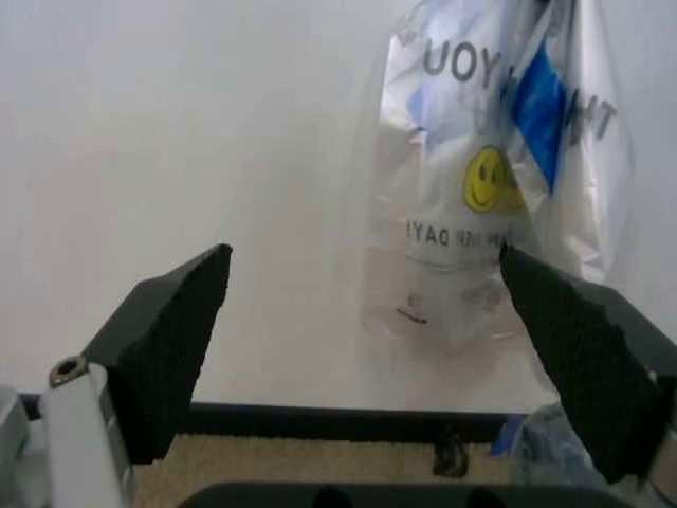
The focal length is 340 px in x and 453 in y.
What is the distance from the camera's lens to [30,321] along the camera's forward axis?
0.484 metres

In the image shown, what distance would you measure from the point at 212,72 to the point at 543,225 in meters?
0.407

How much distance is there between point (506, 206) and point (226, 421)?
1.601 ft

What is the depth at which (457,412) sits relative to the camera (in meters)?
0.595

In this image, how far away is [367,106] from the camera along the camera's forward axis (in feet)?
1.345

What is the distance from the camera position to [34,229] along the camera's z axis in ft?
1.441

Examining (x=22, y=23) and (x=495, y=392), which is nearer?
(x=22, y=23)

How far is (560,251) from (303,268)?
312mm

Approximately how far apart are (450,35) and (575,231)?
20.5 cm

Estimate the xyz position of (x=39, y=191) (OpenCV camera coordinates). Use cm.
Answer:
(-37.3, -5.9, 42.3)

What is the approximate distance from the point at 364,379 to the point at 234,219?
0.279m

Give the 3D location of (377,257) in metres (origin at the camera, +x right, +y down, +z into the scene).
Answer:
(0.047, 0.003, 0.411)

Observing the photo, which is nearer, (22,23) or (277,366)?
(22,23)

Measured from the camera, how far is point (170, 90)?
0.392 meters

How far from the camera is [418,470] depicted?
57.1 cm

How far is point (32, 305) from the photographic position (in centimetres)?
47.6

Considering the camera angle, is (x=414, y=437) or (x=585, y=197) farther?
(x=414, y=437)

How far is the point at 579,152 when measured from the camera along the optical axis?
14.09 inches

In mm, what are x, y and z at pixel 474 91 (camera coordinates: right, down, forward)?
(144, -128, 361)

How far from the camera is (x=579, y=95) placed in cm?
35.7

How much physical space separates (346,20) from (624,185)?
319 millimetres
